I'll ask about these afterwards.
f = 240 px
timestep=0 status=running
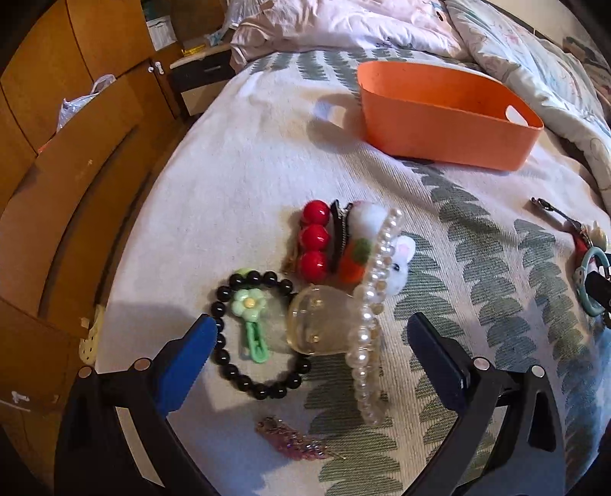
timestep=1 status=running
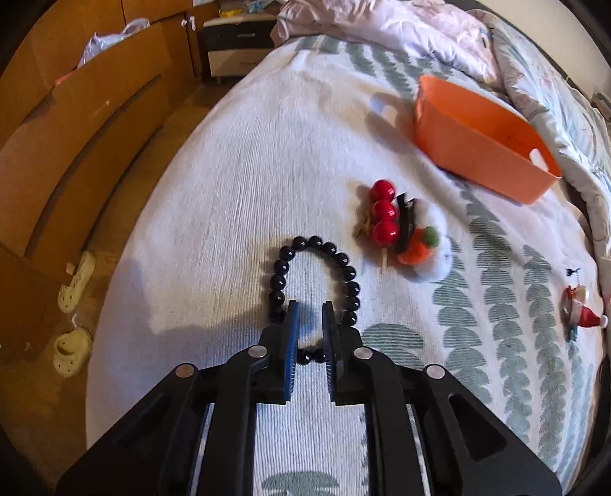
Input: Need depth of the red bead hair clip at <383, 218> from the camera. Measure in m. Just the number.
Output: 0.149
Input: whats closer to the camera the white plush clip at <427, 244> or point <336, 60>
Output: white plush clip at <427, 244>
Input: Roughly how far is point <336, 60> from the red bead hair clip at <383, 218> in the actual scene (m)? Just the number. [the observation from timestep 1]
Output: 0.362
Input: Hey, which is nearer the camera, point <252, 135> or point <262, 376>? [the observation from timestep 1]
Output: point <262, 376>
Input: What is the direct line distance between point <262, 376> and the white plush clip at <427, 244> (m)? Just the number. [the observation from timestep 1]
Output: 0.113
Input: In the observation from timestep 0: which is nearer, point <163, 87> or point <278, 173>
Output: point <278, 173>
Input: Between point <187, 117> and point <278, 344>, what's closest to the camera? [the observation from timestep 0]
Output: point <278, 344>
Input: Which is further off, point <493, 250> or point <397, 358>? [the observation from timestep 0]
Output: point <493, 250>
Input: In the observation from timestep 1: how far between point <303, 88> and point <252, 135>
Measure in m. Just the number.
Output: 0.120
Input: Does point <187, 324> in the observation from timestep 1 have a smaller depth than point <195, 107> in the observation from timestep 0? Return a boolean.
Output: True
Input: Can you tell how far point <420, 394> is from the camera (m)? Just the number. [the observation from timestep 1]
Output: 0.061
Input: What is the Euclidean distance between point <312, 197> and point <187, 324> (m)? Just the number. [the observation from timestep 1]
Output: 0.121
